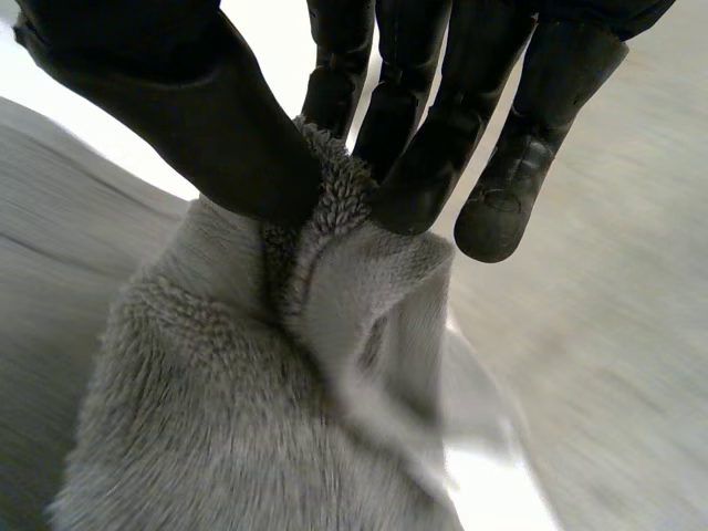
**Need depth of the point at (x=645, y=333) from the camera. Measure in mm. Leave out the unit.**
518

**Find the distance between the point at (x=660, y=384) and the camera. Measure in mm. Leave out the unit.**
501

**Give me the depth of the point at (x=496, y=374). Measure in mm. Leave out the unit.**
606

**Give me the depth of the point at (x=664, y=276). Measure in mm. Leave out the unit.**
519

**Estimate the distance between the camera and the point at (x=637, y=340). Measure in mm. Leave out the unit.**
521

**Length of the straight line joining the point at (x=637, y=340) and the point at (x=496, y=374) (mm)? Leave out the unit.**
178

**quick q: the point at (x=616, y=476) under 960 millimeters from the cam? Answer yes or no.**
Yes.

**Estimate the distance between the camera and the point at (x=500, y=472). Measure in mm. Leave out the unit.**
519

